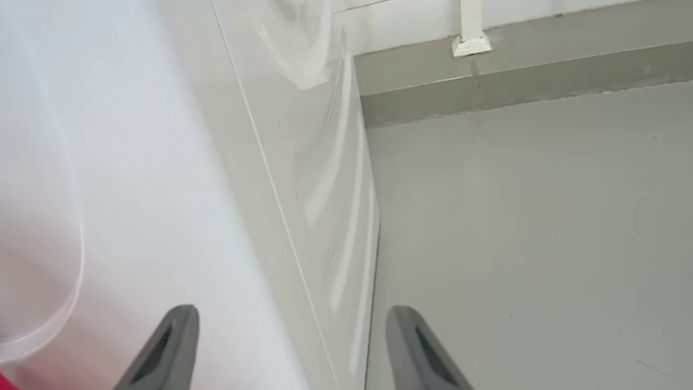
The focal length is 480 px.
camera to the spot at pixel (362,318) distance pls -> Estimated at 55.6 cm.
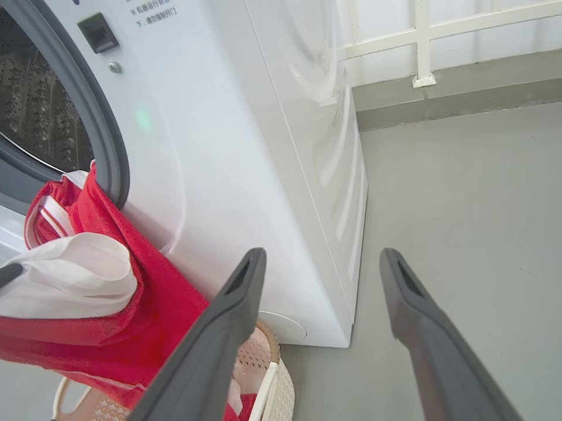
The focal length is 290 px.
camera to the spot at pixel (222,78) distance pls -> Estimated at 20.2 cm.
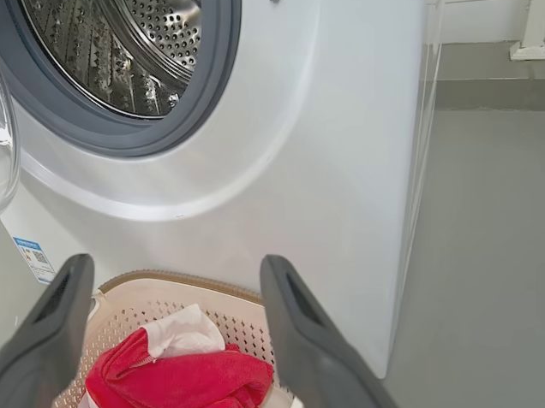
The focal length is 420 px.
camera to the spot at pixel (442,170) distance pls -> Estimated at 95.8 cm.
